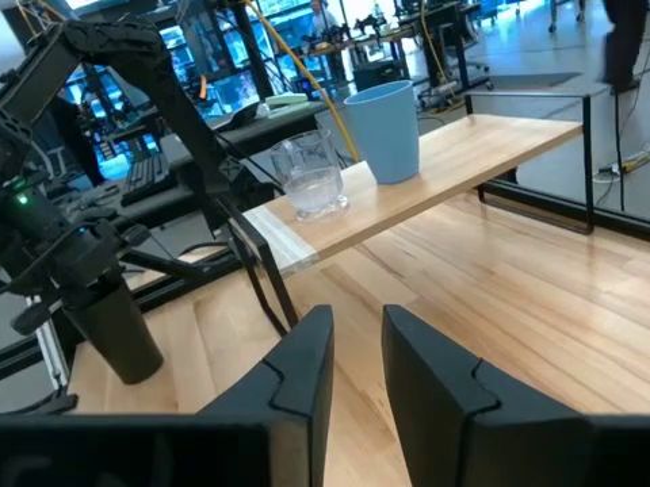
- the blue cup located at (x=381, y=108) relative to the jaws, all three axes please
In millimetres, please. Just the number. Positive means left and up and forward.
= [-53, 28, 401]
